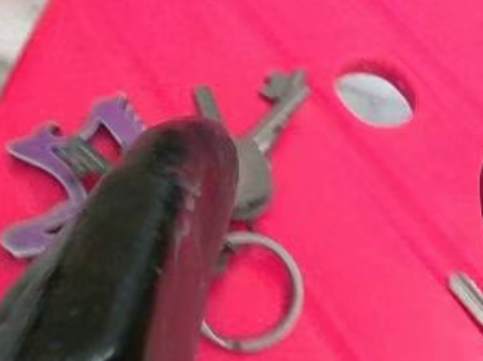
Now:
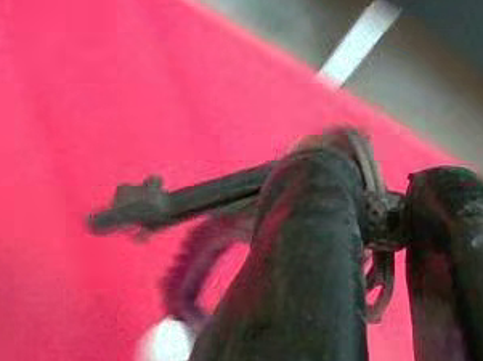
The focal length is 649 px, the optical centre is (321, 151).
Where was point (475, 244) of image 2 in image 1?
on the gripper
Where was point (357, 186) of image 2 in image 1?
on the gripper
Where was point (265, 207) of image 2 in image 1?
on the gripper
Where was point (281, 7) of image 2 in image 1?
out of view
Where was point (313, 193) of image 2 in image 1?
on the gripper
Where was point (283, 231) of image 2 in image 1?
on the gripper
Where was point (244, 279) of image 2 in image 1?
on the gripper
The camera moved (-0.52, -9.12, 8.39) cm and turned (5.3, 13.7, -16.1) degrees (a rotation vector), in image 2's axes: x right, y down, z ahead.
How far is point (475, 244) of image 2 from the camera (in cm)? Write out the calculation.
In image 1: it moves with the camera, so can't triangulate
Estimated depth ~ 6.9 cm
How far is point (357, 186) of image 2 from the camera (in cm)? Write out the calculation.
In image 1: it moves with the camera, so can't triangulate
Estimated depth ~ 9.2 cm
